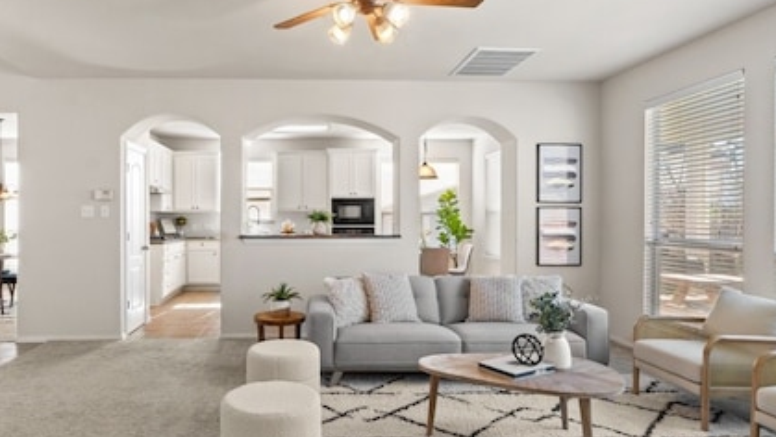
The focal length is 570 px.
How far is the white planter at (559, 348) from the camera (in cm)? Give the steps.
Edges: (558, 331), (558, 369)
Actual span: about 21.7 cm
Apparent span = 369 - 331 = 38 px
Depth = focal length * actual span / apparent span = 570 * 21.7 / 38 = 325.5 cm
